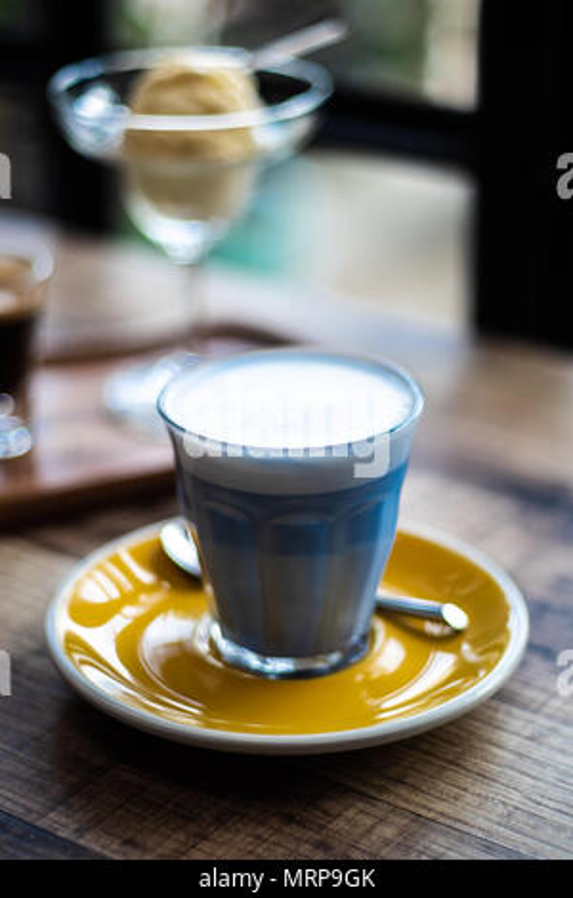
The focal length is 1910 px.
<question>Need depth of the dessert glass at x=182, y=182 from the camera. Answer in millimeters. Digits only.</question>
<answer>821</answer>
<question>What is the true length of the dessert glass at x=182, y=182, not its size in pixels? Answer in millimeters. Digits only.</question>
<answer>167</answer>
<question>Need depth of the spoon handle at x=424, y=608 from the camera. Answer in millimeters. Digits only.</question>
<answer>591</answer>
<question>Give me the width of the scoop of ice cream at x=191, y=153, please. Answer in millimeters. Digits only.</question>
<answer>57</answer>
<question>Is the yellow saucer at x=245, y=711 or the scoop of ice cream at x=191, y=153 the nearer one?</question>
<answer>yellow saucer</answer>
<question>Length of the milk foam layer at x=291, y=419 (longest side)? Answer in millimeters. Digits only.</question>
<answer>74</answer>
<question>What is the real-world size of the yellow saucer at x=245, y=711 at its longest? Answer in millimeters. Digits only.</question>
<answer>141</answer>
